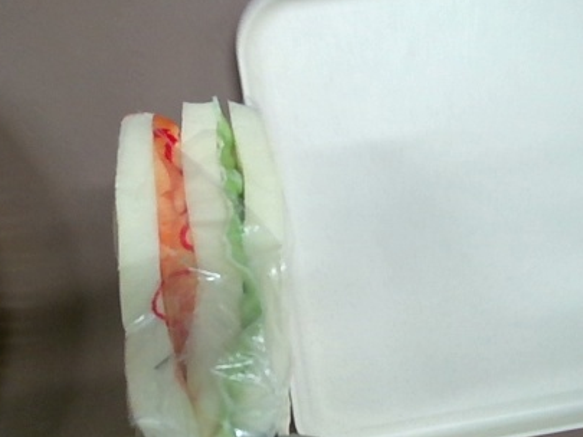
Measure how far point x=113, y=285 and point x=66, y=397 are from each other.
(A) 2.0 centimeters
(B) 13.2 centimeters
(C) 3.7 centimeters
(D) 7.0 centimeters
D
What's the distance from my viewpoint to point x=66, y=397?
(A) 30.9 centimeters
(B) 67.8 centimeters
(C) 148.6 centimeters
A
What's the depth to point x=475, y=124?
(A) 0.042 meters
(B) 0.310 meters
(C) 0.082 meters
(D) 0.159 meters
B
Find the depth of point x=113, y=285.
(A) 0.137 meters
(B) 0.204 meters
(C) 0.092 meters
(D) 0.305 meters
D
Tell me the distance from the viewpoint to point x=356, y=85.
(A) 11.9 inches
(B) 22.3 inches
A
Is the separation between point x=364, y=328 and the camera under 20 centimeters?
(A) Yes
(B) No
B
